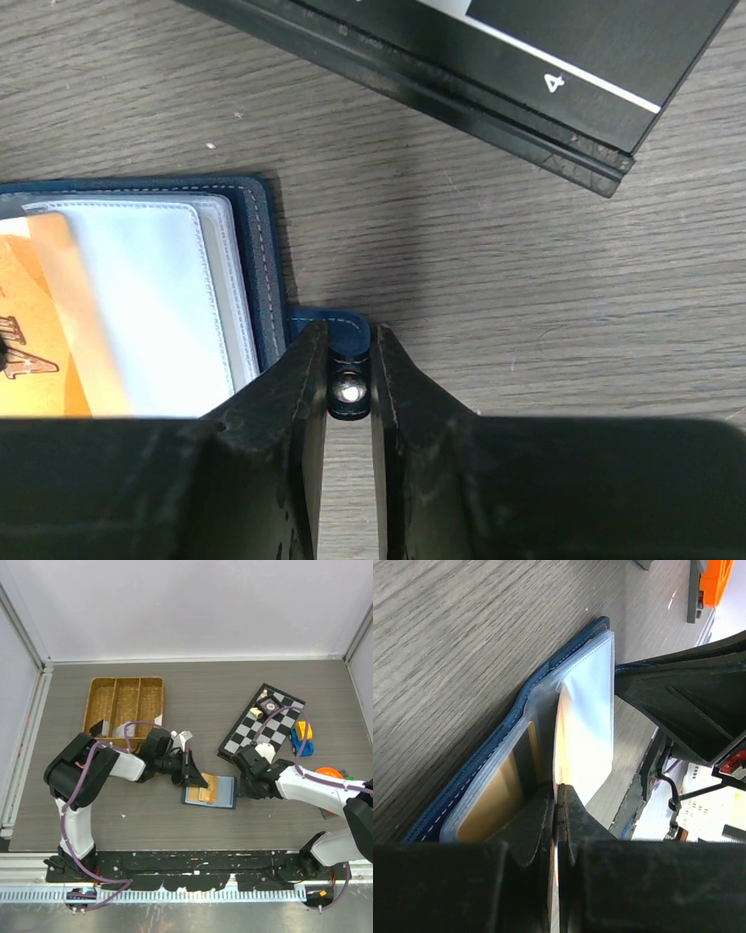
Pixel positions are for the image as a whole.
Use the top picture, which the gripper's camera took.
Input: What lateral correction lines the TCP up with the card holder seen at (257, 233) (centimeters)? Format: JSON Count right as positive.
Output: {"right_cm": -2.5}
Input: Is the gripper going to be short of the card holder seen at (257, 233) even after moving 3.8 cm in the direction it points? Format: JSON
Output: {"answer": false}
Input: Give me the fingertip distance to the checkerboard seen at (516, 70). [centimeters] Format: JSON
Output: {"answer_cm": 8.9}
